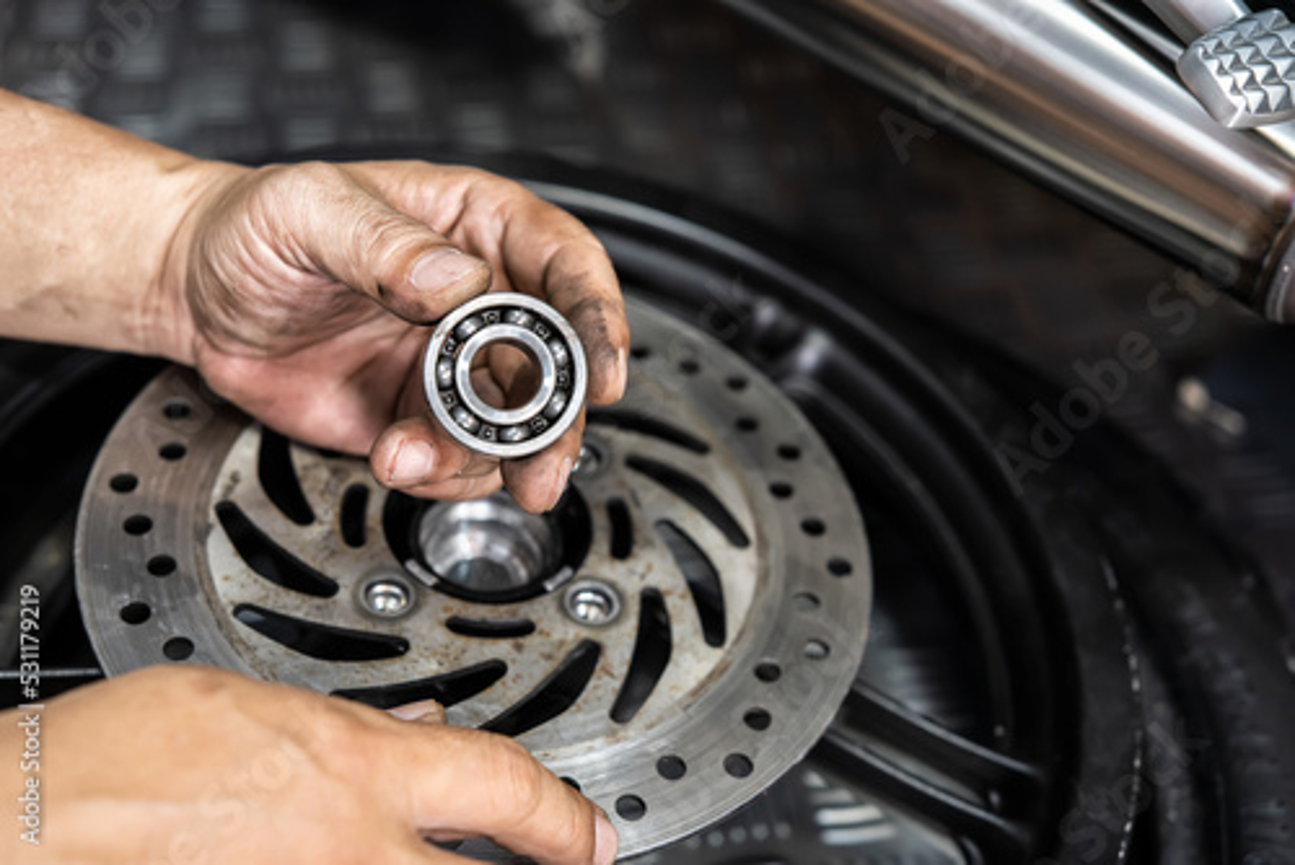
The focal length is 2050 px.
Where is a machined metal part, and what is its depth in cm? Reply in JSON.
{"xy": [537, 348], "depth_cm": 49.4}
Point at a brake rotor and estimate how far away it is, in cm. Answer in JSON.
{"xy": [514, 599], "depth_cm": 53.8}
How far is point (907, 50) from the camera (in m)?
0.533
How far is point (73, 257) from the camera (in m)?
0.565
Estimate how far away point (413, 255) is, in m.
0.486
